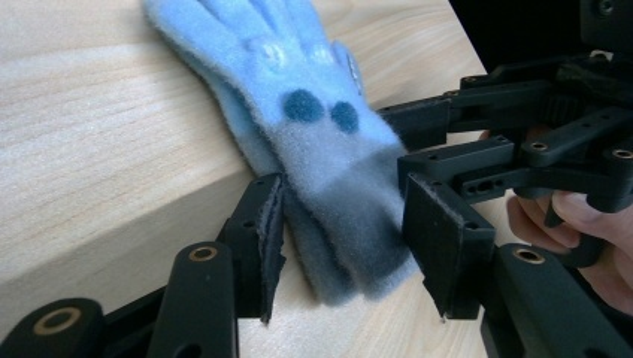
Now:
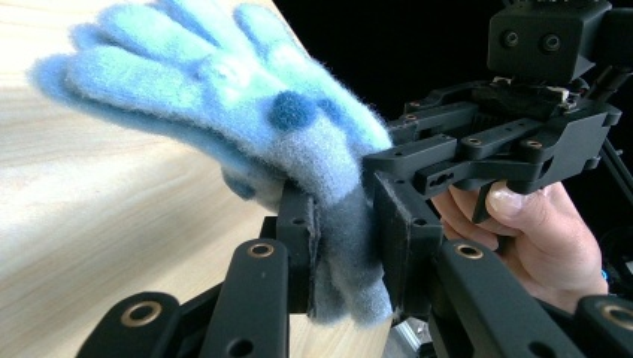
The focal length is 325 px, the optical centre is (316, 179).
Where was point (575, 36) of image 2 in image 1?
out of view
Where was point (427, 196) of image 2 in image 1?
moved
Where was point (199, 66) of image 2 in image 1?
moved
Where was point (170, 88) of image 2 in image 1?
moved
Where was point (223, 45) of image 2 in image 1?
moved
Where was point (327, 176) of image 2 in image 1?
moved
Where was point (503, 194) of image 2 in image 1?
moved
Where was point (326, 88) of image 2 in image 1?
moved
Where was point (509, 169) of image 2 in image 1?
moved
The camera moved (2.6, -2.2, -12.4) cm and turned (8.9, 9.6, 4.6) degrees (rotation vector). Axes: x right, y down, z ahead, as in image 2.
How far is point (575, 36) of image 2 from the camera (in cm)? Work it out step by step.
Match in image 1: out of view, so can't triangulate
Depth ≈ 14.2 cm
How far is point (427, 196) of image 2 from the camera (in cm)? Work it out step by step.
Match in image 1: it moved, so can't triangulate
Depth ≈ 11.5 cm
